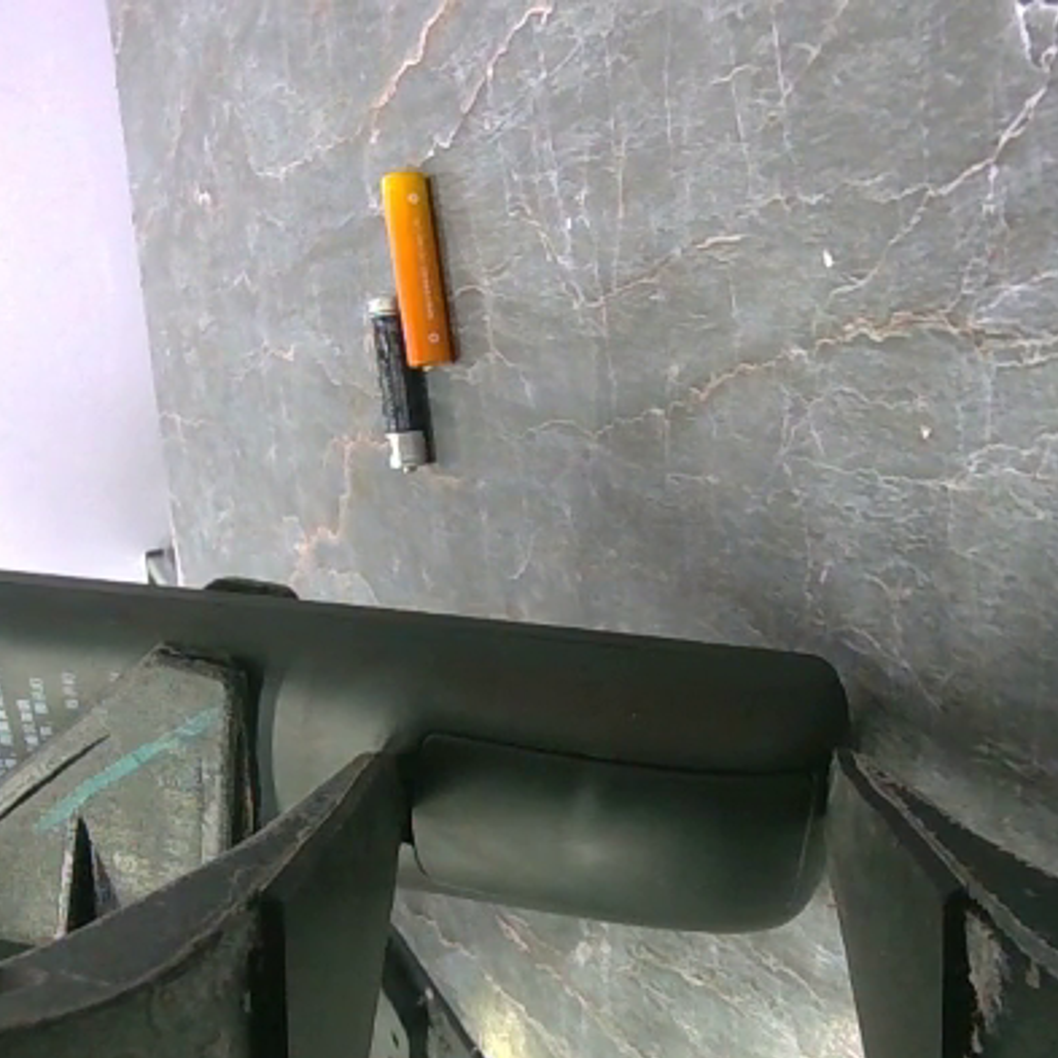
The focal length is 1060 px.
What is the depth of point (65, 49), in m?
0.496
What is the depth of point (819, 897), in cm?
17.6
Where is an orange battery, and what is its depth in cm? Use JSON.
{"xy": [413, 243], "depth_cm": 23.7}
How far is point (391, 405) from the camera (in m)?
0.262
